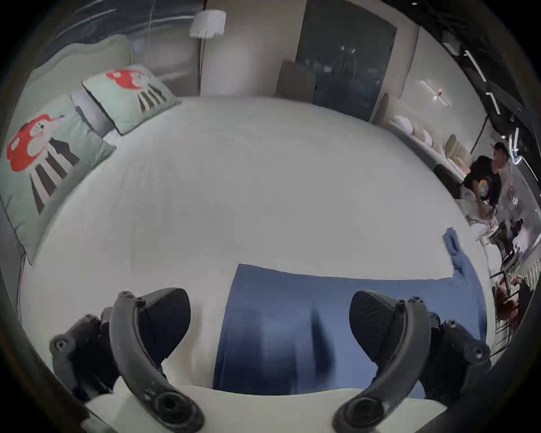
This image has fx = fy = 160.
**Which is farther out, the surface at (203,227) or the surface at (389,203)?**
The surface at (389,203)

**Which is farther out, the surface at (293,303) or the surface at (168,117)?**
The surface at (168,117)

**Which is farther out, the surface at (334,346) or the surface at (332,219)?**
The surface at (332,219)

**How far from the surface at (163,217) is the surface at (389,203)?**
41.4 centimeters

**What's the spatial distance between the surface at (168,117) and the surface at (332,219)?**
66.7 centimeters

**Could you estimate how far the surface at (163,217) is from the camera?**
19.1 centimeters

